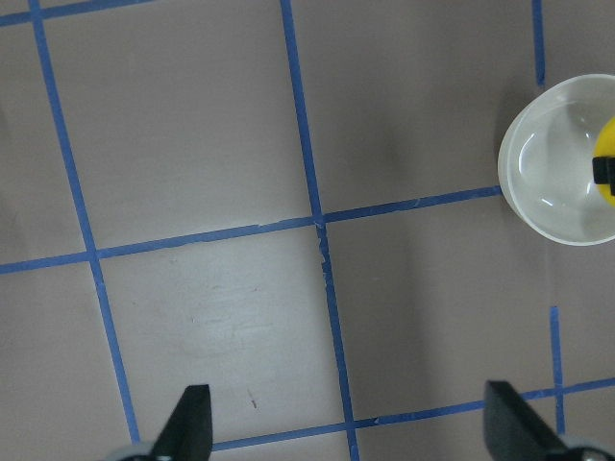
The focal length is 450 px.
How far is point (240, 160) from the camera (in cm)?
45.4
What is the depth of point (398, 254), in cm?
47.5
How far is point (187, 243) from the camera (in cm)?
46.7
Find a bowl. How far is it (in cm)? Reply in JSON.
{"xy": [545, 173], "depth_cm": 46.0}
